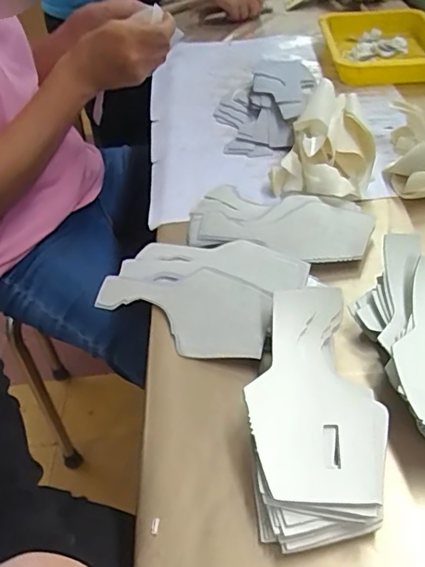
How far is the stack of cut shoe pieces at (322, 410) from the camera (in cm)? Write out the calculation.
Edge pixels: (303, 287), (330, 544)
Actual span: about 19.8 cm
Apparent span = sqrt((330 - 303)^2 + (544 - 287)^2) = 258 px
Focal length: about 520 px
Depth = focal length * actual span / apparent span = 520 * 19.8 / 258 = 39.9 cm
